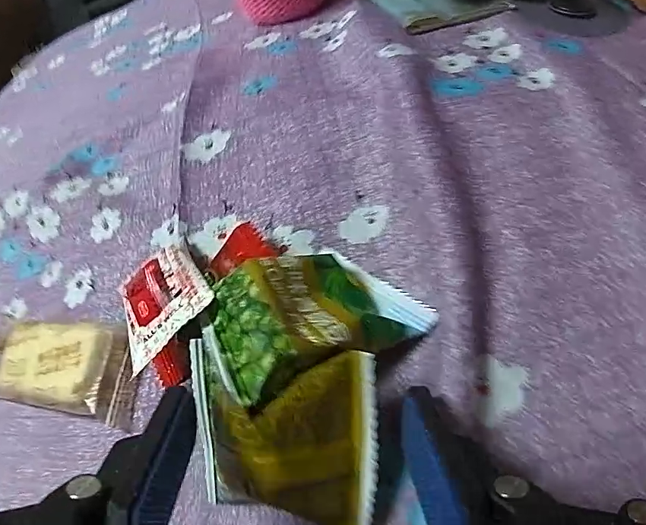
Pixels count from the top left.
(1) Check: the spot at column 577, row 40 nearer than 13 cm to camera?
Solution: No.
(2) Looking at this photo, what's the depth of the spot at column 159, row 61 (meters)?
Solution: Approx. 0.350 m.
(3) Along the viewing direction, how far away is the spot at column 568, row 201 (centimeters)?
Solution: Approx. 15.8 cm.
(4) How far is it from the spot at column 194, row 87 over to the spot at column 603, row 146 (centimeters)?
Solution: Approx. 23.9 cm.
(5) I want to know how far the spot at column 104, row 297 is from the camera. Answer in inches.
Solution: Approx. 7.6 in.
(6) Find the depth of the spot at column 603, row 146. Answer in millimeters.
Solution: Approx. 165 mm.
